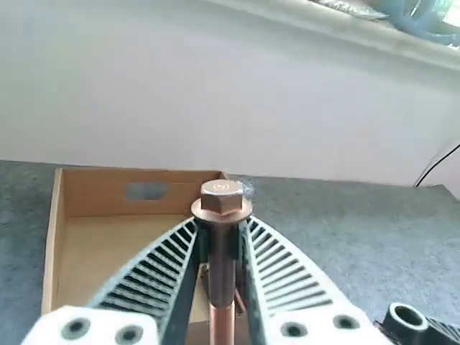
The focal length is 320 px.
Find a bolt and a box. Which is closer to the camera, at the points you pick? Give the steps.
Bolt: pixel (221, 194), depth: about 11.2 cm
Box: pixel (108, 212), depth: about 36.9 cm
Depths: 11.2 < 36.9
Closer to the camera: bolt
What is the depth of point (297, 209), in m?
0.493
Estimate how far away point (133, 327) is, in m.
0.071
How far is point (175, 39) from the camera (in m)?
0.391
